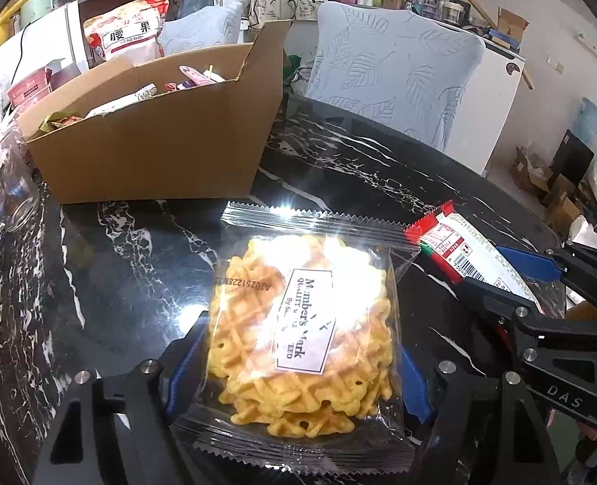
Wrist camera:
Which is closer: point (x=291, y=94), point (x=339, y=355)?
point (x=339, y=355)

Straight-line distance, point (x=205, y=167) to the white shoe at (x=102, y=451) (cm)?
There isn't a white shoe in this view.

Point to a pale blue cover.
(x=395, y=74)

Find a black marble table. Give the pixel, then the depth in cm.
(x=358, y=168), 20.8 cm

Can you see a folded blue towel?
no

Seen from the camera, which is farther off, the open cardboard box at (x=153, y=151) or point (x=124, y=201)?
point (x=124, y=201)

